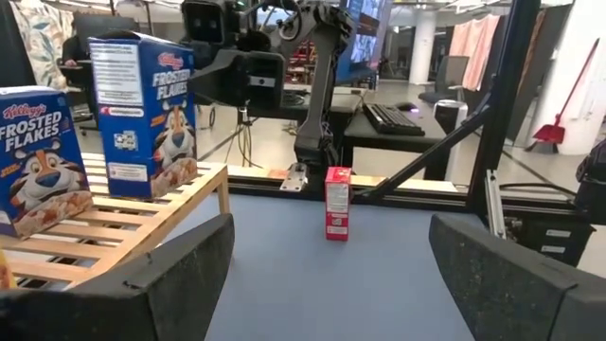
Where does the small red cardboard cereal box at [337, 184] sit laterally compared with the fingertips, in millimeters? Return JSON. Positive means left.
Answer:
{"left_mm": -43}
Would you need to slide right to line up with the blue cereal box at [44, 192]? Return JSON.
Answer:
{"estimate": false}
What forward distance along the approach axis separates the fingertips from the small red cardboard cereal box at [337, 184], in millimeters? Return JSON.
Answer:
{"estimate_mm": 394}
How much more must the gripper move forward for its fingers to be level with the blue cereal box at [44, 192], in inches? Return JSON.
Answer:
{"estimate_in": 6.2}
